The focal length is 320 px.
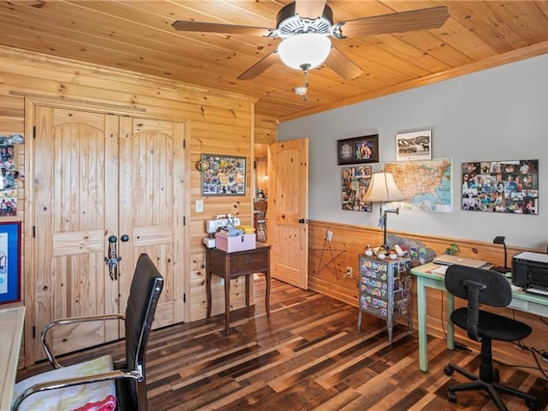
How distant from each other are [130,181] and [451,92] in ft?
9.99

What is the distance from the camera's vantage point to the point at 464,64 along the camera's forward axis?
2791mm

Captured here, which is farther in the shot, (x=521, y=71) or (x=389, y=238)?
(x=389, y=238)

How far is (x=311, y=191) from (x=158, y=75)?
236cm

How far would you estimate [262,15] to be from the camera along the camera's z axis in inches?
78.2

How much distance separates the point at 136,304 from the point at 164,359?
143cm

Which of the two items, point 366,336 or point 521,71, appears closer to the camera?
point 521,71

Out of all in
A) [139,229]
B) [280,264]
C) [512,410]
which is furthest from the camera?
[280,264]

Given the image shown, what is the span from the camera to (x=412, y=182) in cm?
323

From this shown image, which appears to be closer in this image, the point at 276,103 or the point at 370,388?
the point at 370,388

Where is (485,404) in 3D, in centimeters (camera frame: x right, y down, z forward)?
(137, 129, 211)

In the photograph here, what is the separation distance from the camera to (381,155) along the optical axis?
3.51 m

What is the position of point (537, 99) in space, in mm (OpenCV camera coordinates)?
(1998, -800, 2467)

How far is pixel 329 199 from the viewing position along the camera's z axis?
413 cm

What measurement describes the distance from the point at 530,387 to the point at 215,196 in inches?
120

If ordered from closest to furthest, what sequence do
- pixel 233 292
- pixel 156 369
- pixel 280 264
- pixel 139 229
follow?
pixel 156 369 → pixel 139 229 → pixel 233 292 → pixel 280 264

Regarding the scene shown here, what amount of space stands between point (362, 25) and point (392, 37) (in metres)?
0.80

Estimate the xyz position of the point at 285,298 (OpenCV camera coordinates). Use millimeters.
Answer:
(137, 1172, 4038)

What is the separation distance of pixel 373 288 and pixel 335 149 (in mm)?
1792

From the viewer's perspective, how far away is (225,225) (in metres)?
3.44

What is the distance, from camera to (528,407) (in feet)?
6.80

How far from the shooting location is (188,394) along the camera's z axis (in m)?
2.18

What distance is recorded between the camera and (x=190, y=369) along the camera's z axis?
2.48 m
